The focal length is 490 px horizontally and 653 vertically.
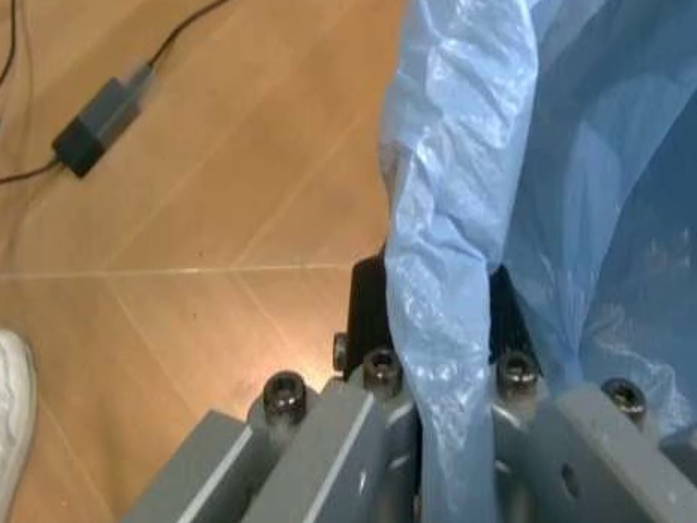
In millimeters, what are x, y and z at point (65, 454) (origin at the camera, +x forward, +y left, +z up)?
(674, 375, -193)

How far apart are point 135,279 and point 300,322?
0.250m

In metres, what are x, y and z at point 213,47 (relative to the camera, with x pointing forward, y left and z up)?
(0.837, 0.227, 0.275)

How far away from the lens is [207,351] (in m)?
0.702

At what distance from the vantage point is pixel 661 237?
0.667ft

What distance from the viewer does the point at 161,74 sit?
0.827 metres

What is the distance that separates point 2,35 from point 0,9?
0.045 m

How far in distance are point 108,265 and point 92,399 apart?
14.6 cm

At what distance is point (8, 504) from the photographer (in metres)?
0.653

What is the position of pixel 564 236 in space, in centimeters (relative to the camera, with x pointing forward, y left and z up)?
(21.1, -9.8, 0.9)

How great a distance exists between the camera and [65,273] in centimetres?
74.2

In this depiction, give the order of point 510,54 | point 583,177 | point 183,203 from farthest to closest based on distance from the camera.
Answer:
point 183,203, point 583,177, point 510,54

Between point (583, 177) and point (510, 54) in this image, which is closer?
point (510, 54)

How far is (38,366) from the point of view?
27.85 inches

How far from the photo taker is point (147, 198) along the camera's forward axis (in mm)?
768

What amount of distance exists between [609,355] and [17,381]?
0.721m

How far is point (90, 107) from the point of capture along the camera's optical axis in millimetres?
777

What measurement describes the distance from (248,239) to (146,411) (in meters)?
0.226

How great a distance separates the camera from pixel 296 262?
2.397ft

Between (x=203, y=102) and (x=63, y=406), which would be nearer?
(x=63, y=406)

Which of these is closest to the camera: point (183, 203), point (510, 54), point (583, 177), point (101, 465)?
point (510, 54)

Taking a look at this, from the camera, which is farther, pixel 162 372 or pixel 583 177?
pixel 162 372

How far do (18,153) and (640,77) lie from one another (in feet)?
2.927
